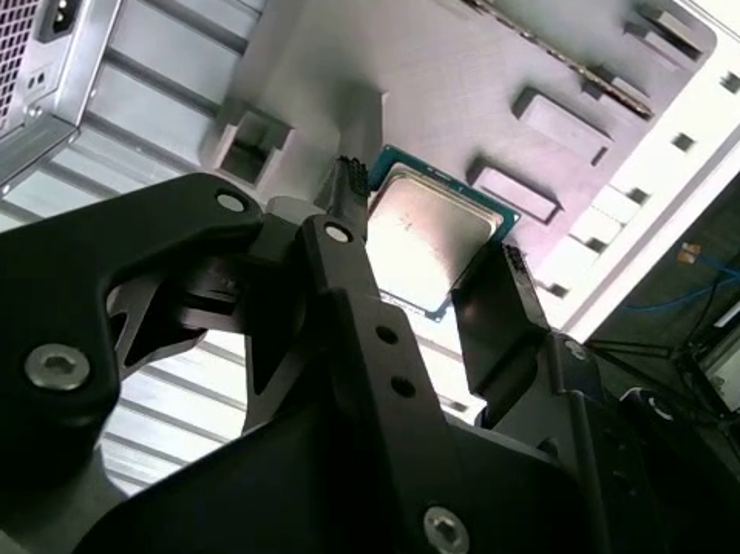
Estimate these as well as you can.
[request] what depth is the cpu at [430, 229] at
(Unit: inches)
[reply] It's 5.8 inches away.
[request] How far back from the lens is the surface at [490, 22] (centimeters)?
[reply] Around 31.6 centimeters.
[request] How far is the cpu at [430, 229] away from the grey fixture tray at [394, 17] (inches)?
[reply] Somewhere around 8.1 inches.
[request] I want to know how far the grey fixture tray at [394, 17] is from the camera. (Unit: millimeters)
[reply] About 315 millimeters.
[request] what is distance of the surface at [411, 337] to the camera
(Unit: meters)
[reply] Estimated at 0.091 meters.
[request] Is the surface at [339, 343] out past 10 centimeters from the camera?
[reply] No.
